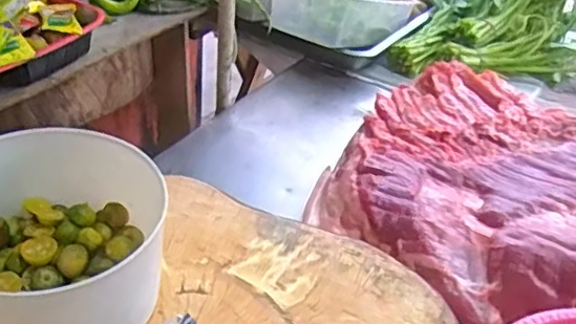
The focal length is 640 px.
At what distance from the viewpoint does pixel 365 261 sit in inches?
22.09

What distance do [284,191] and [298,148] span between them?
93mm

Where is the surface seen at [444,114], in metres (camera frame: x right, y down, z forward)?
(0.204, -0.062, 0.837)

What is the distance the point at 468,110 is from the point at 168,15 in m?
0.406

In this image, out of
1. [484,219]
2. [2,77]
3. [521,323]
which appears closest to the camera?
[521,323]

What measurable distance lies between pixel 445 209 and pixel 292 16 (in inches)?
16.37

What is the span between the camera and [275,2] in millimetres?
990

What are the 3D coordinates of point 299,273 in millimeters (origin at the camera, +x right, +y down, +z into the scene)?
(10, 94, 541)

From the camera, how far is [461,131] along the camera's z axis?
2.616 feet

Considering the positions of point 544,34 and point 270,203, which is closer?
point 270,203

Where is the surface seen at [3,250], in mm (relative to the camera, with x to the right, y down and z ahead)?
(-224, 69, 494)

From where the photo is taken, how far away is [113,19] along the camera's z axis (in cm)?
75.3

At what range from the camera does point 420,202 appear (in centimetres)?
69.0

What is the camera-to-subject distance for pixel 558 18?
1063mm

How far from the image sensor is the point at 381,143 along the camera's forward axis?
769mm

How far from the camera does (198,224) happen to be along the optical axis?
0.570 m

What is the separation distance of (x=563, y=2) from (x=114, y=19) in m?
0.732

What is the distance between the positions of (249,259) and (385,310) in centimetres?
12.1

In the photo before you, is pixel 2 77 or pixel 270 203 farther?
pixel 270 203

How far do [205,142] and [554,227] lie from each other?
425 mm

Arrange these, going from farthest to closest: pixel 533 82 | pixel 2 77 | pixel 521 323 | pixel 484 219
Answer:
pixel 533 82, pixel 484 219, pixel 2 77, pixel 521 323

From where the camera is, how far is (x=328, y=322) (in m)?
0.503
